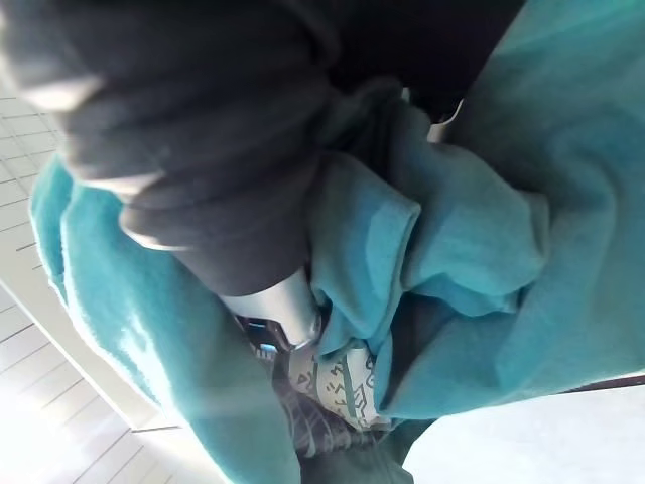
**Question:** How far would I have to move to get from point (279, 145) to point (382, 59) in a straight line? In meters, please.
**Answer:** Just about 0.037 meters.

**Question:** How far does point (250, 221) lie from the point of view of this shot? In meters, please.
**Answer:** 0.061 meters.

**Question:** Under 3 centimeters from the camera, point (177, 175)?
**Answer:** No

